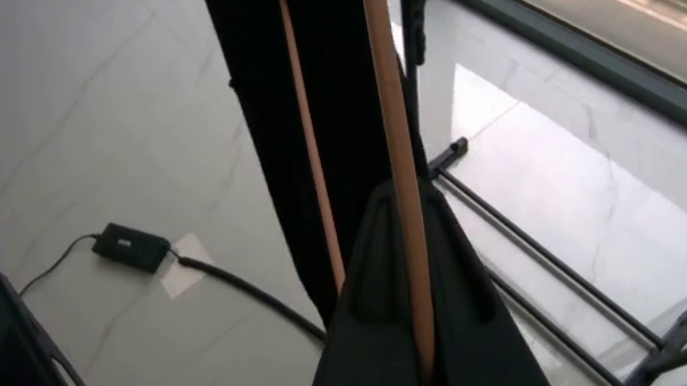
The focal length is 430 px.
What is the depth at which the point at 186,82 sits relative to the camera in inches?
61.42

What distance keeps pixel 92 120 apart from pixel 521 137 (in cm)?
143.0

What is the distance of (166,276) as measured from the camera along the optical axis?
1.186m

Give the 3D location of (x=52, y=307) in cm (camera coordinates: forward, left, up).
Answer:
(119.8, 79.6, -31.4)

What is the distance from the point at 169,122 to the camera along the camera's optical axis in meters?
1.469

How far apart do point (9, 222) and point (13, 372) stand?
124.0cm

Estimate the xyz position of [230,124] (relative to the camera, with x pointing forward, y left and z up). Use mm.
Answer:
(1433, 369, 226)

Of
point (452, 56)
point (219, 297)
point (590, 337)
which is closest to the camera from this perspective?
point (590, 337)

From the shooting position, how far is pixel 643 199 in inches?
42.16

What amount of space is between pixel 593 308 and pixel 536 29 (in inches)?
35.38

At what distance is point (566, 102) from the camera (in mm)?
1263

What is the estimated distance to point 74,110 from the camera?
156.3 centimetres

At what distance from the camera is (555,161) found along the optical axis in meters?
1.176

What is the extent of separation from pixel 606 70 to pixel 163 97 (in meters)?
1.447

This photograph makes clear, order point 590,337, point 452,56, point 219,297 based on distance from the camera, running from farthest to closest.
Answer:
point 452,56
point 219,297
point 590,337

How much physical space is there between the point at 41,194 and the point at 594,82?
1.773 m

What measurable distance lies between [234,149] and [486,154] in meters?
0.778

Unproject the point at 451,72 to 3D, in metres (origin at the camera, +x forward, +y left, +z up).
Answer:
(1.402, -0.360, 0.399)

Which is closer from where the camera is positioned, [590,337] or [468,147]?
[590,337]

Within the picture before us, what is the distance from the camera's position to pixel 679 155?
1.107m

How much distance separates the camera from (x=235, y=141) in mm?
1386

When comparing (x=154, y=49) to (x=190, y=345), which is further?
(x=154, y=49)

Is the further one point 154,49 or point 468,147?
point 154,49
